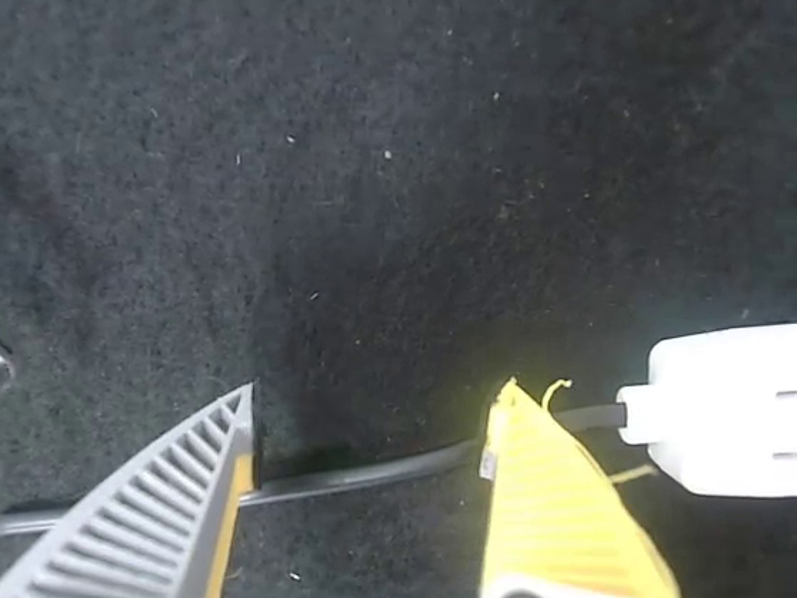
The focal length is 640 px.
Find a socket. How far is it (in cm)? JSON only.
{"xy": [726, 409], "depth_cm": 12.2}
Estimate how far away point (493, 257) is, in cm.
13.4
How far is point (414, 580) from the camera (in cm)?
14.4
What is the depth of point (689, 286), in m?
0.14
